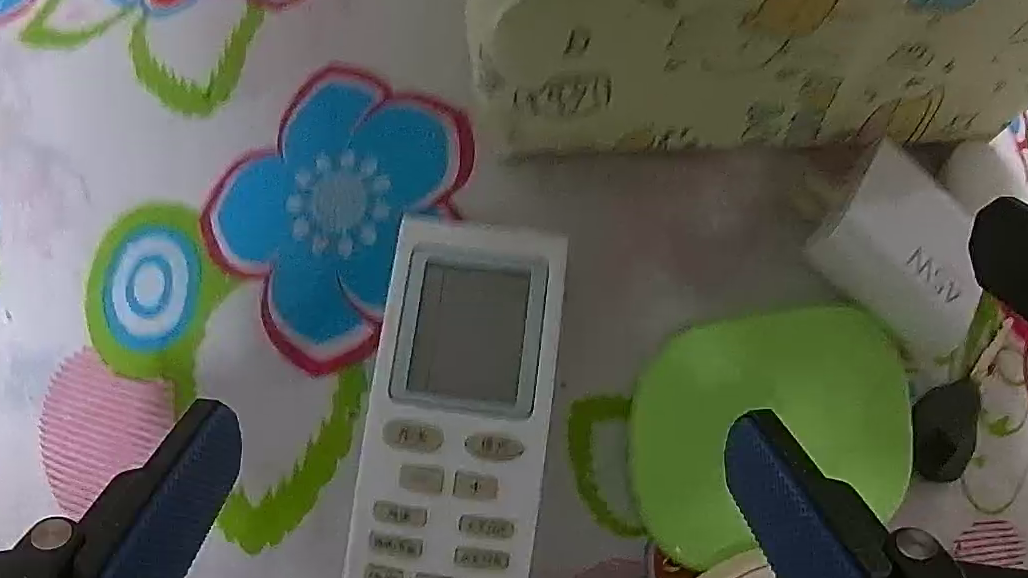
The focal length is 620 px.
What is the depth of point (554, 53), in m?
0.13
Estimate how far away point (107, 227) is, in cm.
17.9
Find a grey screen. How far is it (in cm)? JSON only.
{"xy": [470, 334], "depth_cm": 14.9}
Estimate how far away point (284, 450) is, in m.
0.16
